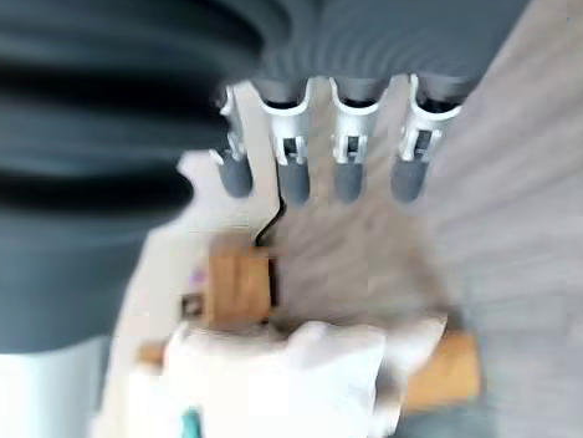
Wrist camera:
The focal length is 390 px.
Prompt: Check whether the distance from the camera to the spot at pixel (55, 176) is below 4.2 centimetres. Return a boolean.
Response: false

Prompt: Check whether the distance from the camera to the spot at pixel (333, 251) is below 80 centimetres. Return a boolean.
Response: false

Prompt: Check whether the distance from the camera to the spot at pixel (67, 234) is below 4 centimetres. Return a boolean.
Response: false

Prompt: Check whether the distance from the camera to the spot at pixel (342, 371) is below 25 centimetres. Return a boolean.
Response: false

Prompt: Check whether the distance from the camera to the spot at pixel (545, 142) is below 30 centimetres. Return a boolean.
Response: false

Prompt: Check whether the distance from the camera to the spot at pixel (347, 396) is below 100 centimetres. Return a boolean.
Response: true

